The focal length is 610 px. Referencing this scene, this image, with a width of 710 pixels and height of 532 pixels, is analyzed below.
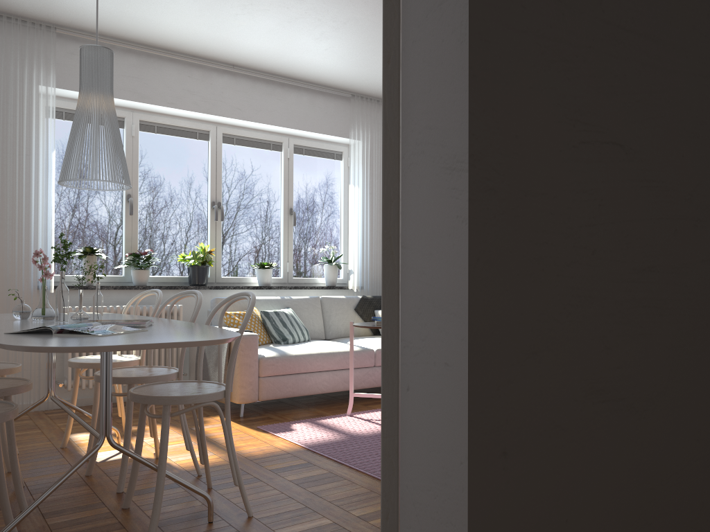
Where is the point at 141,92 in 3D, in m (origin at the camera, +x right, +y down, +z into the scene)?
(-1.76, -1.52, 5.07)

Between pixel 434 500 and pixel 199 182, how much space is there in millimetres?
5330

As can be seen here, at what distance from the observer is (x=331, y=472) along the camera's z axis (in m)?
3.12

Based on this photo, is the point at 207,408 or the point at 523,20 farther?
the point at 207,408

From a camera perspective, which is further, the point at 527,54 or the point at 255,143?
the point at 255,143

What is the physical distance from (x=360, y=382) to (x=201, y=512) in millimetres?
2472

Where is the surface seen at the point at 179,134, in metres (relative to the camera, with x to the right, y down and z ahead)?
(-1.57, -1.27, 5.50)

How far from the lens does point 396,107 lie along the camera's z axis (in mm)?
673

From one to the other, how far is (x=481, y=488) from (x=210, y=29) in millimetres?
4787

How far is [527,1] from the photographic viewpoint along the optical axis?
0.64 m

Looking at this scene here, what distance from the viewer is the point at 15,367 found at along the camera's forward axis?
3.19 metres

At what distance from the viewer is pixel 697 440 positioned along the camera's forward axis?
84 cm

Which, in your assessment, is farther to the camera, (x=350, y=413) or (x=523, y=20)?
(x=350, y=413)

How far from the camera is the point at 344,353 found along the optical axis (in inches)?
191

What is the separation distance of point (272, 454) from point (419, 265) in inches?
119

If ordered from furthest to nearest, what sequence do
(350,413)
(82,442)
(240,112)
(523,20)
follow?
(240,112) > (350,413) > (82,442) > (523,20)

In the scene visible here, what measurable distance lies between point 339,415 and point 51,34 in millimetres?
3547

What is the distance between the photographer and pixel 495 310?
608 mm

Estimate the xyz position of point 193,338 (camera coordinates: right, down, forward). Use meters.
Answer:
(-0.53, 0.20, 2.03)

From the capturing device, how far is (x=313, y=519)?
2.49 m

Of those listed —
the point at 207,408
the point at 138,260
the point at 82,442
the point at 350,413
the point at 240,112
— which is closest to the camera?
the point at 82,442

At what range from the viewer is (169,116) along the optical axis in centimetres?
543

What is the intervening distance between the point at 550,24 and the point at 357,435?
135 inches
